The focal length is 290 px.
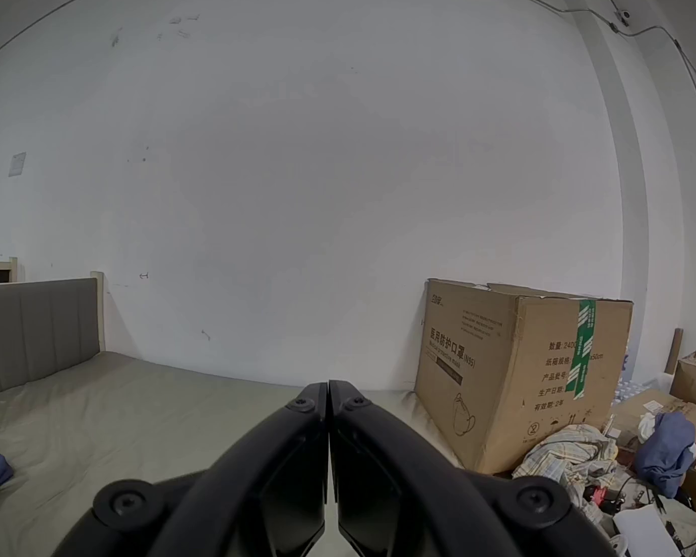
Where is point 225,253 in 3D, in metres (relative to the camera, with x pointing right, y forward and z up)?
(-0.510, 1.120, 0.099)

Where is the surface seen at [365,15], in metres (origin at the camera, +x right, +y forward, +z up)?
(0.115, 1.091, 1.386)

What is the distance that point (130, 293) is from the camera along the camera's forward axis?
1.087 m

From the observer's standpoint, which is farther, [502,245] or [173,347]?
[502,245]

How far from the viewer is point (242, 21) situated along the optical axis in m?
1.041

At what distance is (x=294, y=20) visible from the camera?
106.7cm

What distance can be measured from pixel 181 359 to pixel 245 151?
970 millimetres

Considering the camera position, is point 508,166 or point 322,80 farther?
point 508,166

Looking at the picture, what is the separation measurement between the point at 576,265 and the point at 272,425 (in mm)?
1735

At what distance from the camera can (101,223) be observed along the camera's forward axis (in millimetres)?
1050

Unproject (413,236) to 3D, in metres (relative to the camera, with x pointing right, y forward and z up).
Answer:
(0.275, 1.180, 0.176)

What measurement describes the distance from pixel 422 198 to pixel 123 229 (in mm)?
1388

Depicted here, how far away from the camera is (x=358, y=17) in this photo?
1.090 meters

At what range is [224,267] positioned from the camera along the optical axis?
112.3 cm

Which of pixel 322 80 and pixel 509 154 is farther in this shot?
pixel 509 154

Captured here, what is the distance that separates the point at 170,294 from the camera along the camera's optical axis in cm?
110.7

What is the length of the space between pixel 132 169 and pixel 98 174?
0.816 ft

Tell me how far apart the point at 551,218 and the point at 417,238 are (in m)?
0.766

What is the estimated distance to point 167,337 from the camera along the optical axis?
43.89 inches

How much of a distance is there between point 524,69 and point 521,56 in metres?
0.110

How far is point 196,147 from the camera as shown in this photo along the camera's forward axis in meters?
1.077
